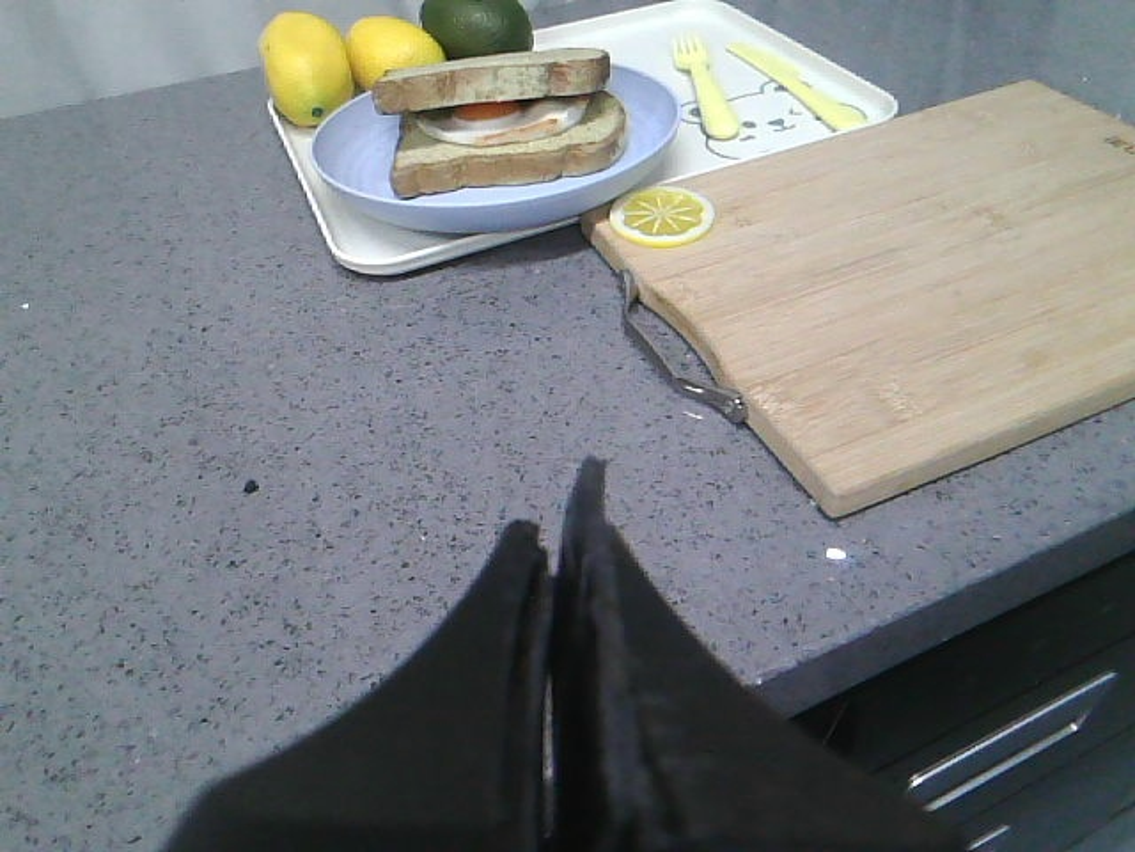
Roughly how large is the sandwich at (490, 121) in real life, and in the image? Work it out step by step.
True span ≈ 14.0 cm
Endpoints: (400, 135), (621, 103)
Apparent span = √((621 − 400)² + (135 − 103)²) = 223 px
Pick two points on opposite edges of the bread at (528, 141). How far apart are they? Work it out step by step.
True span ≈ 13.7 cm
Endpoints: (395, 157), (624, 130)
Apparent span = √((624 − 395)² + (157 − 130)²) = 231 px
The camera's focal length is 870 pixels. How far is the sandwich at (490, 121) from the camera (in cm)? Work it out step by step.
Distance from the camera = focal length × true span ÷ apparent span = 870 × 14.0 ÷ 223 = 54.6 cm
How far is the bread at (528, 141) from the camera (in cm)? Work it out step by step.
Distance from the camera = focal length × true span ÷ apparent span = 870 × 13.7 ÷ 231 = 51.6 cm
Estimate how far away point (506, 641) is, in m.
0.086
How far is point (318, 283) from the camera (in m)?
0.484
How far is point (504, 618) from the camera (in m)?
0.092
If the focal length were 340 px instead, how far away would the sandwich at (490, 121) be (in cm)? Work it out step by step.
Distance from the camera = focal length × true span ÷ apparent span = 340 × 14.0 ÷ 223 = 21.3 cm
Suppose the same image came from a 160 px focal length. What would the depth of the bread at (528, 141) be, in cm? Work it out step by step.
Distance from the camera = focal length × true span ÷ apparent span = 160 × 13.7 ÷ 231 = 9.5 cm
